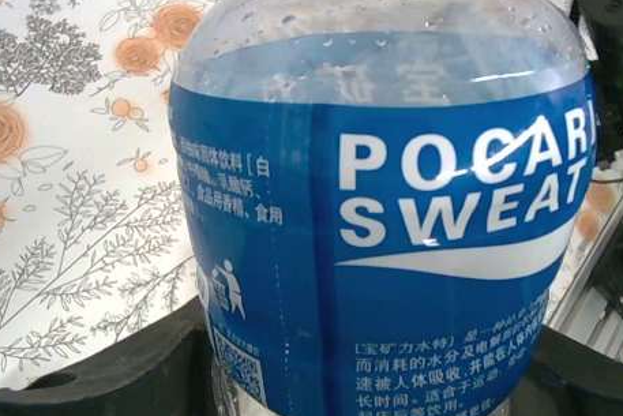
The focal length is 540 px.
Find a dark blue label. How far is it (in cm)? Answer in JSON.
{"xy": [381, 247], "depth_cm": 6.4}
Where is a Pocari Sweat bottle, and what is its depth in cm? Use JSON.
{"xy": [385, 116], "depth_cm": 6.0}
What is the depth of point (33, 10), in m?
0.350
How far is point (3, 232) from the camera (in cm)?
30.9
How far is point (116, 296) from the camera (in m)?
0.324
